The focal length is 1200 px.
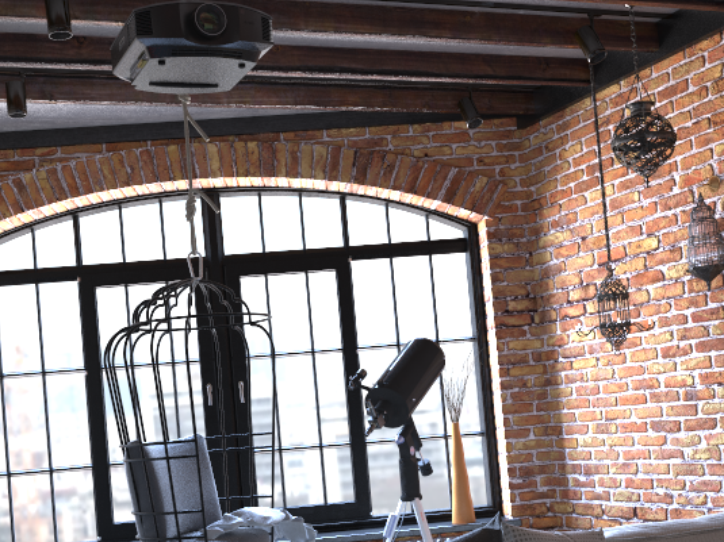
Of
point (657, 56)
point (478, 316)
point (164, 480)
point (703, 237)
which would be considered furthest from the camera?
point (478, 316)

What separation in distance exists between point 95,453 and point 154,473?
1.81 meters

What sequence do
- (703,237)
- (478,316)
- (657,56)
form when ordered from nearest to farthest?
(703,237)
(657,56)
(478,316)

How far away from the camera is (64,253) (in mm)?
43373

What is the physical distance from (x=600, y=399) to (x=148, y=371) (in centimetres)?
3871

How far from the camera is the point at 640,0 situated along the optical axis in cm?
469

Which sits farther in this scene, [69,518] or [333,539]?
[69,518]

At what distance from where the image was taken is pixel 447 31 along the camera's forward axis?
16.2ft

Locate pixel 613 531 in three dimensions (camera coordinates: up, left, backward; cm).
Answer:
(-89, -86, -403)

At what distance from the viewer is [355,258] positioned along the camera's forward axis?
661 centimetres

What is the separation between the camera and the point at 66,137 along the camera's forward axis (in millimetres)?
6227

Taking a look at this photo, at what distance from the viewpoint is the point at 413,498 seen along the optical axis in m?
5.37

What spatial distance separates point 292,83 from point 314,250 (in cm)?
113

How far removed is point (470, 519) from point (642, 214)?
184 cm

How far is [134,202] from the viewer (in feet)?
21.3

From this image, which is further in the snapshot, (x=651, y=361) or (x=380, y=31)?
(x=651, y=361)

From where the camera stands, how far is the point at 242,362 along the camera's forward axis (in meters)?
6.45

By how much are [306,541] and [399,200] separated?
227cm

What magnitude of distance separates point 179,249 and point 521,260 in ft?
126

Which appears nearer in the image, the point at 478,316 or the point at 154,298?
the point at 154,298

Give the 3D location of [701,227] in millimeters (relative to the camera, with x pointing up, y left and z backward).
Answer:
(175, -1397, -4989)

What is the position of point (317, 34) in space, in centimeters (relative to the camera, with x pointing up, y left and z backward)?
(91, 17, -474)

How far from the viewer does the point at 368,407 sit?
5.22m
